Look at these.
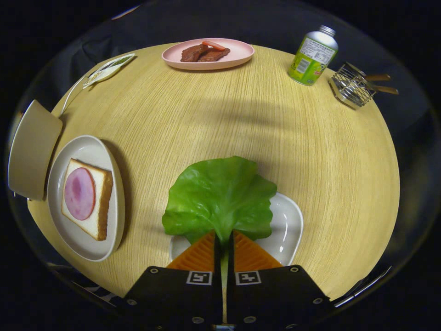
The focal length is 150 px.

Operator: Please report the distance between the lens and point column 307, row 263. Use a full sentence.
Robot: Judging by eye, point column 307, row 263 is 127 mm from the camera.
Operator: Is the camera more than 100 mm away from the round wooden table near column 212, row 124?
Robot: Yep
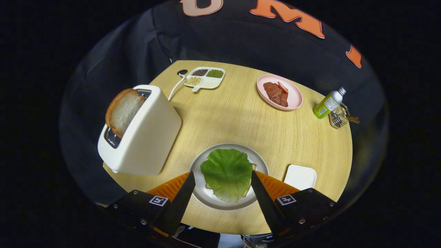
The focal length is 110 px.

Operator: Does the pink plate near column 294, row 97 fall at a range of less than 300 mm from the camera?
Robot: Nope
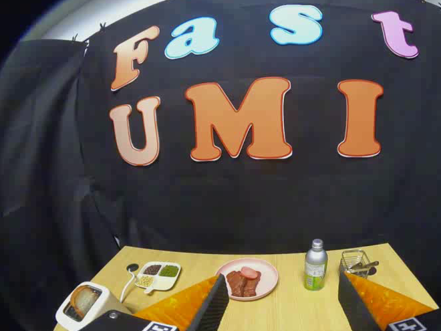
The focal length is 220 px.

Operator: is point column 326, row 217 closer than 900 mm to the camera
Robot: Yep
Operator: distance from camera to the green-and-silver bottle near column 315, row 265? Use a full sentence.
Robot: The distance from the camera to the green-and-silver bottle near column 315, row 265 is 459 mm.
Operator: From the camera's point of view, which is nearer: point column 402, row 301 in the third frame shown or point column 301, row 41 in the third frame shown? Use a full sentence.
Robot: Out of point column 402, row 301 in the third frame shown and point column 301, row 41 in the third frame shown, closest to the camera is point column 402, row 301 in the third frame shown.
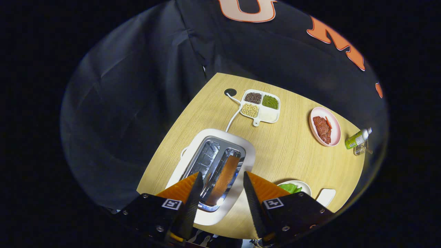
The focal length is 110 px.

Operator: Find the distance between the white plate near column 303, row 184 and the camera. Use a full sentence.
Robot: The picture puts the white plate near column 303, row 184 at a depth of 250 mm.
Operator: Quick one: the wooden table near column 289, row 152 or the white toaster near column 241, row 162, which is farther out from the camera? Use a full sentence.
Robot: Comparing the white toaster near column 241, row 162 with the wooden table near column 289, row 152, the object at greater depth is the wooden table.
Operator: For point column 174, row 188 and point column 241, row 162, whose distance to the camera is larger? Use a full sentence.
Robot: From the camera's viewpoint, the farther of point column 174, row 188 and point column 241, row 162 is point column 241, row 162.
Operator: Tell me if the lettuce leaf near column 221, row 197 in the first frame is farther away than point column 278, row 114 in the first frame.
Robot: Nope
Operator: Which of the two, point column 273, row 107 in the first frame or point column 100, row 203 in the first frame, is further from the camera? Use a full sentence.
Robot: Of point column 273, row 107 in the first frame and point column 100, row 203 in the first frame, the more distant from the viewpoint is point column 273, row 107 in the first frame.
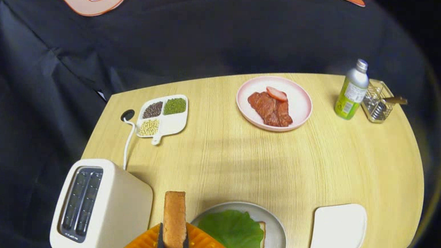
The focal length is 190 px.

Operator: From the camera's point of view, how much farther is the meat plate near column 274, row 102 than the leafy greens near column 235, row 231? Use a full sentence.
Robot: Taking the leafy greens near column 235, row 231 as the reference, the meat plate near column 274, row 102 is farther away by 200 mm.
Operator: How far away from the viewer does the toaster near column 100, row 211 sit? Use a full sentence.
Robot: The distance between the lens and the toaster near column 100, row 211 is 194 mm.
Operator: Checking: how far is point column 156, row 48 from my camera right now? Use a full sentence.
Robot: The camera sees point column 156, row 48 at a depth of 676 mm.
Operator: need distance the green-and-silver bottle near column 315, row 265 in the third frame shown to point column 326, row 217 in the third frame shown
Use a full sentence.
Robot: The segment joining the green-and-silver bottle near column 315, row 265 in the third frame shown and point column 326, row 217 in the third frame shown has a length of 314 mm.
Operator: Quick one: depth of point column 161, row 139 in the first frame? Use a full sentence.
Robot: The camera is separated from point column 161, row 139 in the first frame by 183 mm.
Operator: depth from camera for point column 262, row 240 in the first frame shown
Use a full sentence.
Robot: Looking through the camera, point column 262, row 240 in the first frame shown is about 140 mm away.
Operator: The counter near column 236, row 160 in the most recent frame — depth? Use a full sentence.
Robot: The counter near column 236, row 160 in the most recent frame is at a depth of 413 mm.
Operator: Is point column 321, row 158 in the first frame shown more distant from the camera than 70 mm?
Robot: Yep
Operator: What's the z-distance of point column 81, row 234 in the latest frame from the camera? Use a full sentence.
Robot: The depth of point column 81, row 234 in the latest frame is 164 mm.
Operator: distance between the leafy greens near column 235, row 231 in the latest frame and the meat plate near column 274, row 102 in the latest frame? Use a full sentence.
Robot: The distance separating the leafy greens near column 235, row 231 in the latest frame and the meat plate near column 274, row 102 in the latest frame is roughly 355 mm.
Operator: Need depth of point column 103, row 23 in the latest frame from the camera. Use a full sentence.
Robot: Judging by eye, point column 103, row 23 in the latest frame is 552 mm from the camera.
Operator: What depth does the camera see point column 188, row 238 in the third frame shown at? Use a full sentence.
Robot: The range from the camera to point column 188, row 238 in the third frame shown is 969 mm.
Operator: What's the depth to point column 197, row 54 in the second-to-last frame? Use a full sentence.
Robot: Seen from the camera, point column 197, row 54 in the second-to-last frame lies at a depth of 633 mm.
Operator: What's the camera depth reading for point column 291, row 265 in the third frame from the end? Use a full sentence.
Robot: The distance from the camera to point column 291, row 265 in the third frame from the end is 643 mm.
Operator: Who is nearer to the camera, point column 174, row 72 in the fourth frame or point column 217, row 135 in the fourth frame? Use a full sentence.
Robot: In the depth comparison of point column 174, row 72 in the fourth frame and point column 217, row 135 in the fourth frame, the closer one is point column 217, row 135 in the fourth frame.
